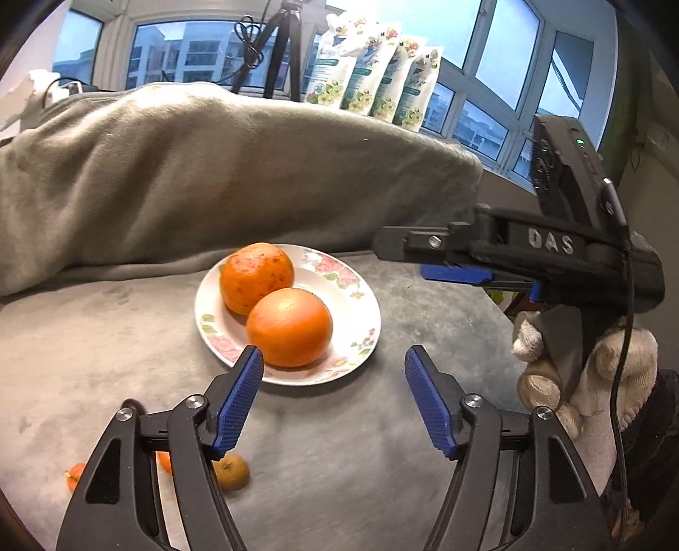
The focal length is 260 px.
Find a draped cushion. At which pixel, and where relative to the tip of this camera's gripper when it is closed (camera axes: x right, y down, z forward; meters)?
[211,169], offset (-0.120, -0.146, 0.090)

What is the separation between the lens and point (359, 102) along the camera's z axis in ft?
1.345

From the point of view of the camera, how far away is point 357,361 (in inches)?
8.43

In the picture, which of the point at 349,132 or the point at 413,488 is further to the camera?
the point at 349,132

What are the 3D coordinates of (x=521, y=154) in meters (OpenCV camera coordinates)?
(1.415, -0.963, 1.415)

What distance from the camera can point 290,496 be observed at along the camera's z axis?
0.135 metres

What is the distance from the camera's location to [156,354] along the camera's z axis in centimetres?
19.1

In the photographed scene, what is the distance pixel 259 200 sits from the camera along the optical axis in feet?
0.901

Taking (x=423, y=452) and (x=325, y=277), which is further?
(x=325, y=277)

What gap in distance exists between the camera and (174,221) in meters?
0.241

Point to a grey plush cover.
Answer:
[106,339]

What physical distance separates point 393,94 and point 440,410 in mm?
539

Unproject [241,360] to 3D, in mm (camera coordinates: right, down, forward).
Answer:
(-39, 33, 101)

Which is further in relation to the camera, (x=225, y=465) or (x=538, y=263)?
(x=225, y=465)

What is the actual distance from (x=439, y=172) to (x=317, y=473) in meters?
0.413

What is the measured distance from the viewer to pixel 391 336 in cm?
28.1

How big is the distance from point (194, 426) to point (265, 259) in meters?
0.167

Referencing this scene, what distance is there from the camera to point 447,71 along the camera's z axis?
917 millimetres

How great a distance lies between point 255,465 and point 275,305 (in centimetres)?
12.4

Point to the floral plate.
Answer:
[361,296]
